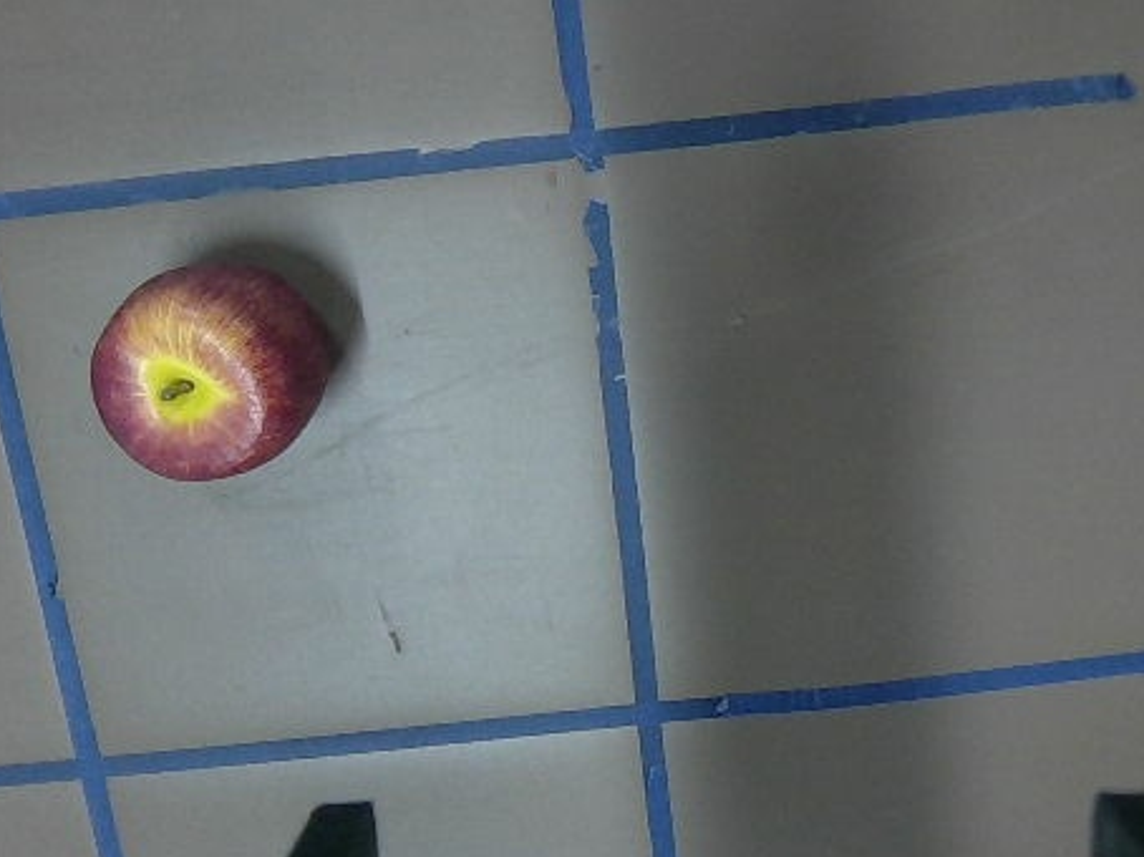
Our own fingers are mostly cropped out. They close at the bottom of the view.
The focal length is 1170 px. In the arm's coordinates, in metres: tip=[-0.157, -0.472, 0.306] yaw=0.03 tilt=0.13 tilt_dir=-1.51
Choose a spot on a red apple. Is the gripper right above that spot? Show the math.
Red apple: pixel (212, 361)
Where the gripper would land: (664, 367)
Gap right in the picture ≈ -0.159 m
Gap up in the picture ≈ 0.014 m
Picture right, in the arm's axes = (cos(yaw), sin(yaw)) = (cos(0.03), sin(0.03)) = (1.000, 0.030)
Picture up, in the arm's axes = (-sin(yaw), cos(yaw)) = (-0.030, 1.000)
Move = gap right × picture right + gap up × picture up = -0.159 × (1.000, 0.030) + 0.014 × (-0.030, 1.000) = (-0.159, 0.009) m
Goal = tip + move = (-0.157, -0.472) + (-0.159, 0.009) = (-0.316, -0.463) m
Length of the move = √((-0.159)² + 0.009²) = 0.159 m
Lined up (within 0.02 m)? 0.159 ≥ 0.02, so no
